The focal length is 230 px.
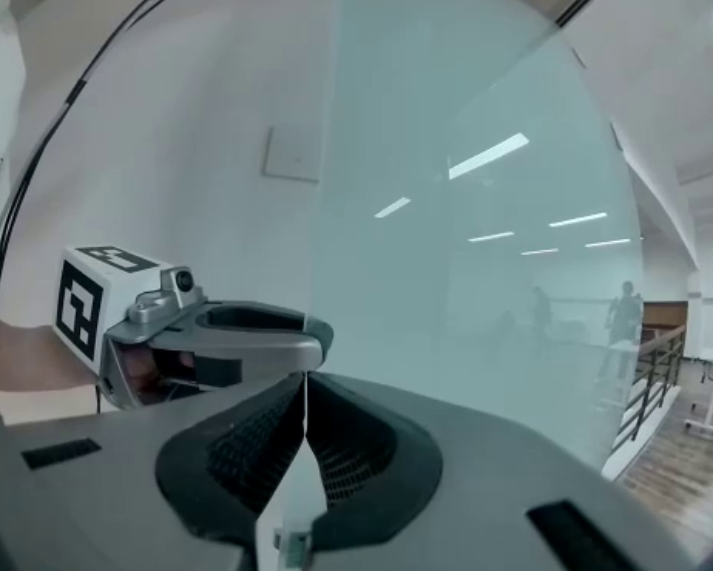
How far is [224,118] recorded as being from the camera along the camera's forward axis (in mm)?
239

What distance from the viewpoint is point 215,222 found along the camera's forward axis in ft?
0.830

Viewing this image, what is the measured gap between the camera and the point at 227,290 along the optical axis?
0.265m

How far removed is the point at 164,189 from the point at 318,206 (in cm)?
21.6

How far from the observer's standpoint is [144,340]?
8.4 centimetres

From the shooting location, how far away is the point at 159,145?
21.7cm

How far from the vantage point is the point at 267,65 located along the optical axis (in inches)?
9.64

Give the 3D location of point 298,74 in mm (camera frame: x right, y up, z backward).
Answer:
(-72, 312, -259)

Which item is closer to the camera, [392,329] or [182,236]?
[182,236]

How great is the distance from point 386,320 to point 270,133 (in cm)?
30.3

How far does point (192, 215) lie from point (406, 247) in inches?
11.93

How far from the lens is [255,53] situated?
23.6 cm

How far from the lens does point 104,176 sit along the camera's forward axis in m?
0.196

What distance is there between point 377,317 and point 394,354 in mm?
62

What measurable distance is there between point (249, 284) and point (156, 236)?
147mm

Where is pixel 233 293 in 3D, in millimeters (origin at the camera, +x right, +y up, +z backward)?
(-154, -13, -268)

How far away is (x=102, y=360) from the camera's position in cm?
7.3

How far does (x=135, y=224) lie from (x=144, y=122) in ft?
0.529

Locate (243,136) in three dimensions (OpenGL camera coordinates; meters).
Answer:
(-0.146, 0.200, -0.250)
